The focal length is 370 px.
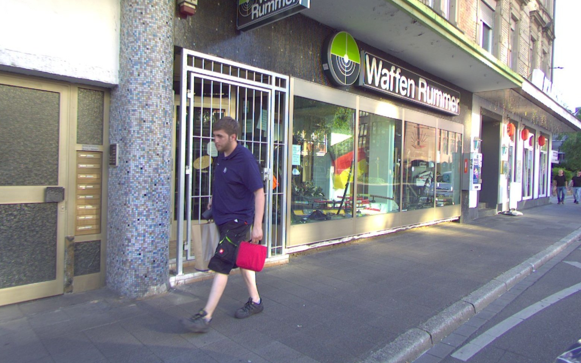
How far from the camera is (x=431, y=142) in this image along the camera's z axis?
37.1 feet

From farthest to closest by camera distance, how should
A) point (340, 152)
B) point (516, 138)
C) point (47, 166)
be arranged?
point (516, 138), point (340, 152), point (47, 166)

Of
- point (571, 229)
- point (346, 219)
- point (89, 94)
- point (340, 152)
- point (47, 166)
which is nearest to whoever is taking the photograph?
point (47, 166)

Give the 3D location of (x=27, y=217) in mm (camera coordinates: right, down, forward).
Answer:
(-2647, 350, 3625)

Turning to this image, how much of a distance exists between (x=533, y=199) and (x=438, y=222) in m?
9.60

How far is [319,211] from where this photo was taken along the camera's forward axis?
6842mm

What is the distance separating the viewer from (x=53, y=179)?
12.3 feet

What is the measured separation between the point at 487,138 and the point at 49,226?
45.6ft

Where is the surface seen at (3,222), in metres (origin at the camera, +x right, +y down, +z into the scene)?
(-2.77, 0.38, 3.46)

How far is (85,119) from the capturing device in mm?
3972

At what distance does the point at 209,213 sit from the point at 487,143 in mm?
12961

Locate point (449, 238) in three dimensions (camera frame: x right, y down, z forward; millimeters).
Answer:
(3322, 1141, 8064)

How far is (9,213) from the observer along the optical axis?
3545 millimetres

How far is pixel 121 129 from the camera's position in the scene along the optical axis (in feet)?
12.9

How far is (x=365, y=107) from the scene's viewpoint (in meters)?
7.00

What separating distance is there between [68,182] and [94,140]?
517 millimetres

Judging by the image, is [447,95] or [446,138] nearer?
[447,95]

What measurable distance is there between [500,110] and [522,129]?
300 cm

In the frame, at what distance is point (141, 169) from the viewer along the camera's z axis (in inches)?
150

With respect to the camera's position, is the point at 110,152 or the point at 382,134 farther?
the point at 382,134

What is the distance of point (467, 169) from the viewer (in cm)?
1073

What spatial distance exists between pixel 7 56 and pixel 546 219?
13773 mm

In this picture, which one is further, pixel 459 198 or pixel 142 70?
pixel 459 198
